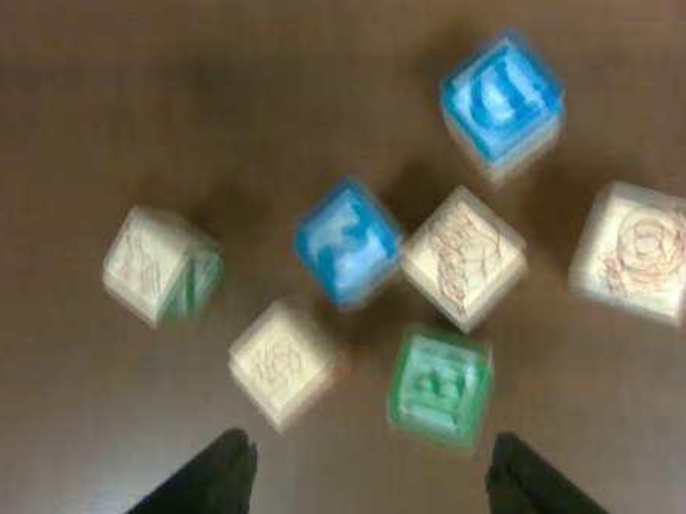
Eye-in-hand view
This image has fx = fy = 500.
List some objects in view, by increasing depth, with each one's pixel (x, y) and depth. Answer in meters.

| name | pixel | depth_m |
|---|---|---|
| blue cube block | [506, 107] | 0.163 |
| white wooden cube block | [464, 257] | 0.166 |
| green cube block | [441, 384] | 0.167 |
| blue cube block | [349, 242] | 0.175 |
| white wooden cube block | [284, 361] | 0.182 |
| white wooden cube block | [160, 266] | 0.195 |

